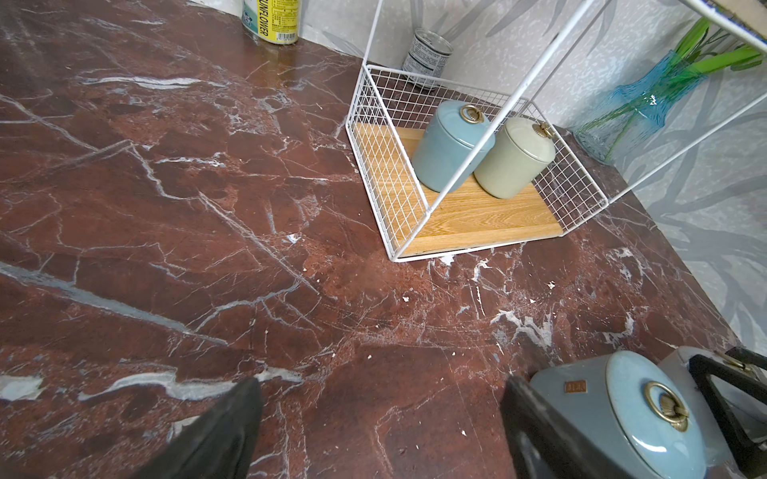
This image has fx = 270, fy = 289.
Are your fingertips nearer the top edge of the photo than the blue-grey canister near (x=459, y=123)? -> No.
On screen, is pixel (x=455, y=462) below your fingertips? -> Yes.
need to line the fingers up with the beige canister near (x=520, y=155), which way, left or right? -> My answer: right.
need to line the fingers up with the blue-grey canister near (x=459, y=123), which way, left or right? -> My answer: right.
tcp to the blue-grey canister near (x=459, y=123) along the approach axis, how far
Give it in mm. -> Something like 245 millimeters.
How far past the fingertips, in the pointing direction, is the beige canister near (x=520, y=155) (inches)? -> Something like 10.7 inches.
